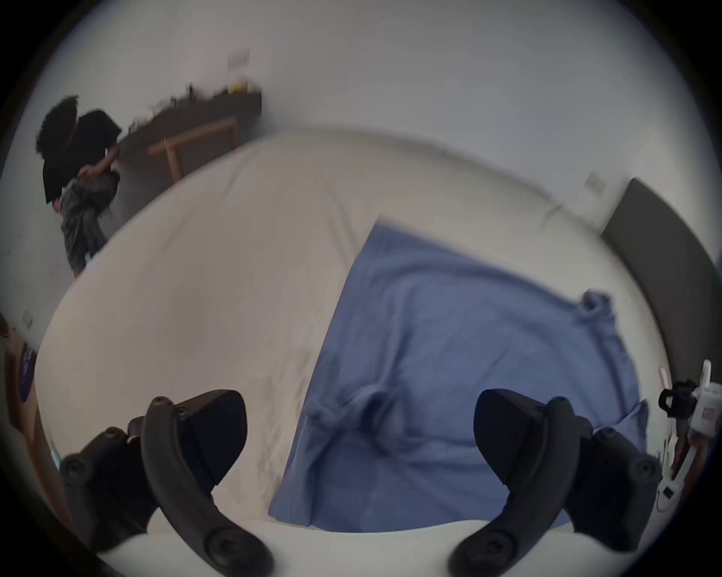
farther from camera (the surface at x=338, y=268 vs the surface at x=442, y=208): surface at x=442, y=208
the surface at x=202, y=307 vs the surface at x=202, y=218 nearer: surface at x=202, y=307
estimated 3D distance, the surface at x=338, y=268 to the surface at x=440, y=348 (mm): 160
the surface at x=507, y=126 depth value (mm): 669
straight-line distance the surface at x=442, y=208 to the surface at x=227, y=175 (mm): 565
